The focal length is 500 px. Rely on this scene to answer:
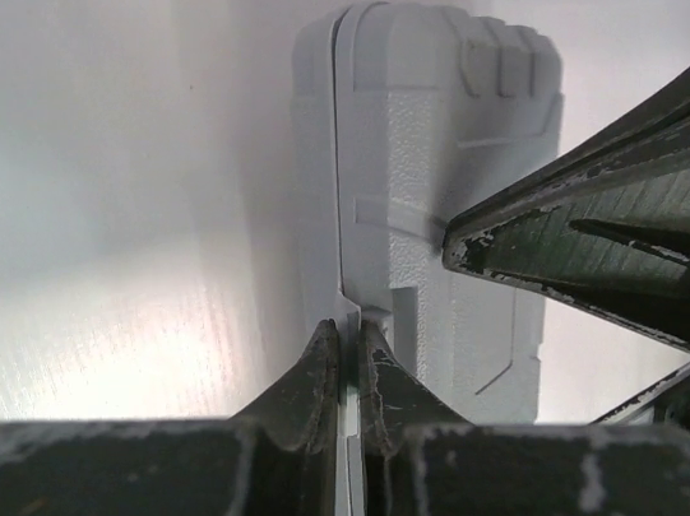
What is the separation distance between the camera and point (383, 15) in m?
0.127

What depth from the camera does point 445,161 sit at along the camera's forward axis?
0.141 metres

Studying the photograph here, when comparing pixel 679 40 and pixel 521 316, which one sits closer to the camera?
pixel 521 316

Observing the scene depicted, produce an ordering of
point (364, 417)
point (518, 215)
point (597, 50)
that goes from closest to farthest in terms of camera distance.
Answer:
point (364, 417) < point (518, 215) < point (597, 50)

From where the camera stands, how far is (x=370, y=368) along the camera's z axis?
10.4cm

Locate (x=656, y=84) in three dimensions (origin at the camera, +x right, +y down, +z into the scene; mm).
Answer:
(192, -107, 302)

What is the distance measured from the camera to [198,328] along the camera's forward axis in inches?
7.52

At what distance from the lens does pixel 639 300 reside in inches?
5.21

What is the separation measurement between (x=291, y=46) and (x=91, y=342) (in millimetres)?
128

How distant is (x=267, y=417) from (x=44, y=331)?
12.2 cm

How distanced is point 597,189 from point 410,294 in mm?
56

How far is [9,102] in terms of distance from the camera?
148 mm

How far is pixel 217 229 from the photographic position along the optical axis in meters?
0.187

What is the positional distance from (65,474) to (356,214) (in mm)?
111

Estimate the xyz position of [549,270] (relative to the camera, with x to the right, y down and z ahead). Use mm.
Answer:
(56, 4, 133)

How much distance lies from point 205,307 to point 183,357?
0.069 ft

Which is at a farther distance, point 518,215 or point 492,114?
point 492,114

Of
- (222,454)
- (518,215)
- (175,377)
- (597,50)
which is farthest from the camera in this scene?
(597,50)

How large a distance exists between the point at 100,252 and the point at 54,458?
150 mm

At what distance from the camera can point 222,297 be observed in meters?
0.193

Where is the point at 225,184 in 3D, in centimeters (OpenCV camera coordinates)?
(-4.4, -2.7, 18.4)

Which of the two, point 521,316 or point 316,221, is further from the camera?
point 521,316

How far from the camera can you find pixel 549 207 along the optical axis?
0.121 m
